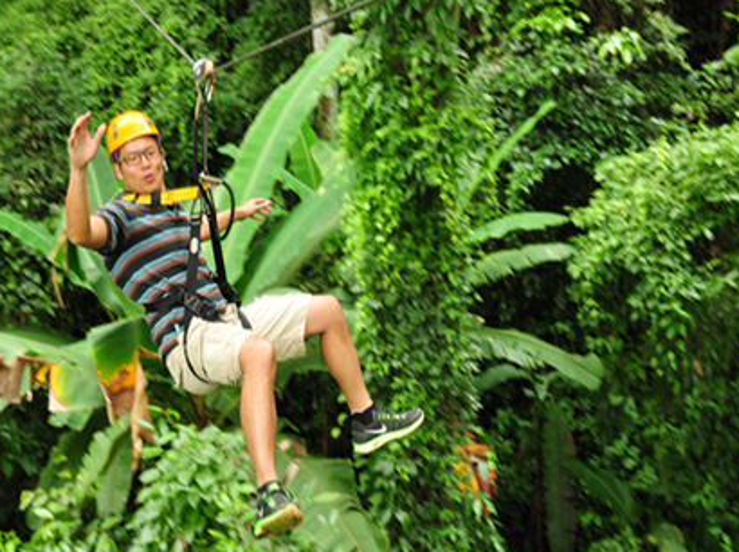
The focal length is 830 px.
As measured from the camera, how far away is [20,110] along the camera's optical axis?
638 centimetres

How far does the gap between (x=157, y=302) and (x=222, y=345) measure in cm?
43

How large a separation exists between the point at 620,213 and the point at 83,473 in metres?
3.25

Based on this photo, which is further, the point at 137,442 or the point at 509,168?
the point at 509,168

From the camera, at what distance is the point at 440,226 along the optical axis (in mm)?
3779

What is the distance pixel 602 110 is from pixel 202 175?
12.6 feet

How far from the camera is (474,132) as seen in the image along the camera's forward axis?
3.70 m

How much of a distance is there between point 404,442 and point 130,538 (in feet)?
4.15

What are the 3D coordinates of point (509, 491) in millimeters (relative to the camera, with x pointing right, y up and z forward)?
(1011, -1560, 6232)

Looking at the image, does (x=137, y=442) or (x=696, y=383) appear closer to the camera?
(x=137, y=442)

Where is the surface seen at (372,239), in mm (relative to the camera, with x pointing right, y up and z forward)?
(10, 169, 3749)

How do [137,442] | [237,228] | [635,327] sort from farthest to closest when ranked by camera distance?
[635,327]
[237,228]
[137,442]

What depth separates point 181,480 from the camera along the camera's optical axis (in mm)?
2596

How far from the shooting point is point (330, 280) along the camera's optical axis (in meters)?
5.29

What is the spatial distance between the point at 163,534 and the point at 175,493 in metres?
0.17

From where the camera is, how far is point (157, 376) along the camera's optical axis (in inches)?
177

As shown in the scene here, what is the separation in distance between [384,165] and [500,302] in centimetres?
317

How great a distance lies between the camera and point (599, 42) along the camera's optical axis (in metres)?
6.05

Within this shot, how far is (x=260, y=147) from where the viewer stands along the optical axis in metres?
4.56

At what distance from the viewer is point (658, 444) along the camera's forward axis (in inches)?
213

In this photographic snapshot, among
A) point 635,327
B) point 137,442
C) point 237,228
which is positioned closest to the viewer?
point 137,442

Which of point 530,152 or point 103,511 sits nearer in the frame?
point 103,511

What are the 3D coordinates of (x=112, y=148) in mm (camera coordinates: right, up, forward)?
(-1106, 547, 3510)
